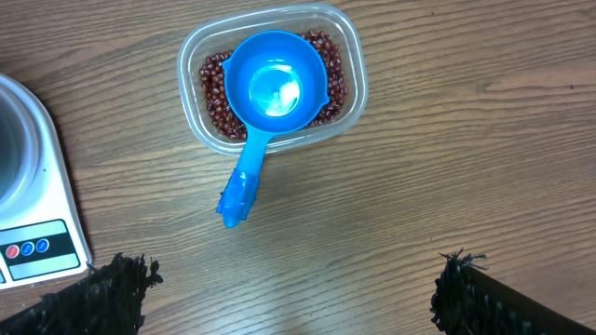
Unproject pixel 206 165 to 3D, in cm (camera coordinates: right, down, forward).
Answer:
(-9.7, -0.1, 32.9)

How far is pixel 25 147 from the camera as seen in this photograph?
0.271m

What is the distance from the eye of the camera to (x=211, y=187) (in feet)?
1.088

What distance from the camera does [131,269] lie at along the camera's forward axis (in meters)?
0.088

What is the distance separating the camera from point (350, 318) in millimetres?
360

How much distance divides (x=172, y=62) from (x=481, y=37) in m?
0.349

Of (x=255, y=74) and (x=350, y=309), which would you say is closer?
(x=255, y=74)

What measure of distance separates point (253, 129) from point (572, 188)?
404mm

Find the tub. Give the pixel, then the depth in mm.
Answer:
[348, 89], 270 mm

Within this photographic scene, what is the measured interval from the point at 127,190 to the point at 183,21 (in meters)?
0.189

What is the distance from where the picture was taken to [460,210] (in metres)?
0.362

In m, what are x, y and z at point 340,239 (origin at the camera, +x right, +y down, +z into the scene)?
(0.052, 0.086, 0.351)

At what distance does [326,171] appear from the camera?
342 mm

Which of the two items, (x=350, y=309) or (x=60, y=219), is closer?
(x=60, y=219)

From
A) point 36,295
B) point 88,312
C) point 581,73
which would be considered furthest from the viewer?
point 581,73

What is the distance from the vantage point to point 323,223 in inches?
13.67

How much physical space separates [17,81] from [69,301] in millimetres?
337

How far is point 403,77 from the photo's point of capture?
13.47 inches
